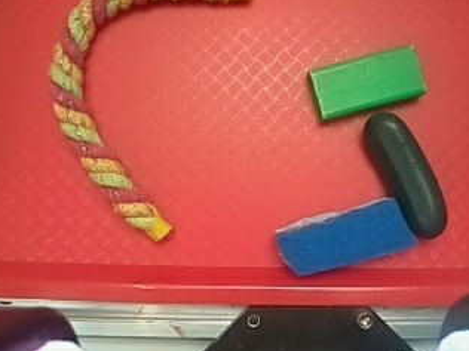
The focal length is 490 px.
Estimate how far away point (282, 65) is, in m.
0.284
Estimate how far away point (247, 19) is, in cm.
28.7
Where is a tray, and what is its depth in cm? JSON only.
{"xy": [235, 262], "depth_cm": 27.7}
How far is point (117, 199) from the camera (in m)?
0.276
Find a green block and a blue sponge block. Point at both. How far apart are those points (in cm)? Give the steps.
Green block: at (367, 83), depth ~ 27.1 cm
Blue sponge block: at (343, 236), depth ~ 25.5 cm
Offset across the image ~ 8.4 cm
Depth offset = 27.1 - 25.5 = 1.6 cm
Total distance = sqrt(offset across the image**2 + depth offset**2) = sqrt(8.4**2 + 1.6**2) = 8.6 cm
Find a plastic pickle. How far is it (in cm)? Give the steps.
Location: (407, 174)
Opposite edges: (375, 115), (439, 235)
Apparent size = sqrt((439 - 375)**2 + (235 - 115)**2) = 136 px
Physical size ~ 7.1 cm
Distance = focal length * physical size / apparent size = 490 * 7.1 / 136 = 25.6 cm
